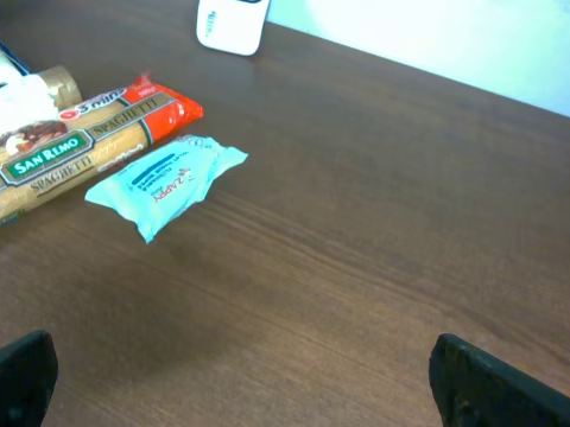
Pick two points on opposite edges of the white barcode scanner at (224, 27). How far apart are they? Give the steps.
Real size ≈ 9.1 cm
Endpoints: (197, 27), (263, 27)
Apparent size = 263 - 197 = 66 px
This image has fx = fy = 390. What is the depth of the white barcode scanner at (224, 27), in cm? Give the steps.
Distance from the camera = focal length × real size / apparent size = 390 × 9.1 / 66 = 53.8 cm
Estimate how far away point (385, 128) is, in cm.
48.1
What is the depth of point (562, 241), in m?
0.392
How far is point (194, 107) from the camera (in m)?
0.409
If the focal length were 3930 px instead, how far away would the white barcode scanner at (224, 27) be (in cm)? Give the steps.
Distance from the camera = focal length × real size / apparent size = 3930 × 9.1 / 66 = 541.9 cm
